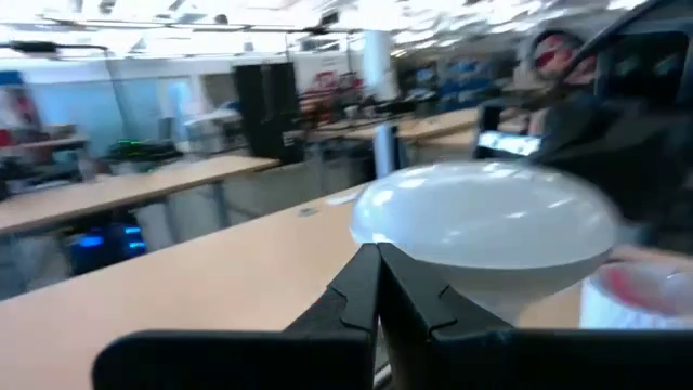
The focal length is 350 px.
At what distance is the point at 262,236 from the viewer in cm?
103.8

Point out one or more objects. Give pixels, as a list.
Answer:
- globe (488, 234)

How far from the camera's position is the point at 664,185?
0.163 metres

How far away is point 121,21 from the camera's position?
410.8 centimetres

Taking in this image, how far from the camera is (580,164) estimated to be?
170mm

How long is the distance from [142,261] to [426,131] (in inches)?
79.09

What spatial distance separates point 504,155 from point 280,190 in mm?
3605

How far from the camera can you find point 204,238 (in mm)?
1073

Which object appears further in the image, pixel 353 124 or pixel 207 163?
pixel 353 124

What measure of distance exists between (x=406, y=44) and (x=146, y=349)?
556.8cm

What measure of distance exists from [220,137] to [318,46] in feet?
6.490

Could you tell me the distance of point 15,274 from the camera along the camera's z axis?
2.274 metres

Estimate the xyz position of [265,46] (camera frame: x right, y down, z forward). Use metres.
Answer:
(-1.174, -2.150, 4.952)

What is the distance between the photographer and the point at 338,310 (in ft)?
0.209

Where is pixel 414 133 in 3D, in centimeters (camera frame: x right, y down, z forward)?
(45.5, -44.6, 244.5)

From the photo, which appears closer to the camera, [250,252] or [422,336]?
[422,336]

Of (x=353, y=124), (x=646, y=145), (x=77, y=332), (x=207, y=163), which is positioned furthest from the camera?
(x=353, y=124)

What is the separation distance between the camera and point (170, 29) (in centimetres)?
439.1
